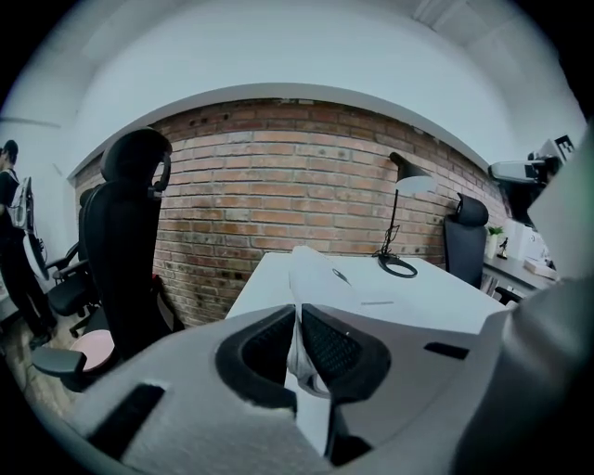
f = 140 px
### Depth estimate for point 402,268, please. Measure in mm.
494 millimetres

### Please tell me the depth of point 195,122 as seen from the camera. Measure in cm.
48.5 centimetres

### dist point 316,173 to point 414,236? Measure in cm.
61.3 centimetres

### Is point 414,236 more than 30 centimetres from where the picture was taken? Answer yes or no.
yes

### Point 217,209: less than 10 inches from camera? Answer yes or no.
no

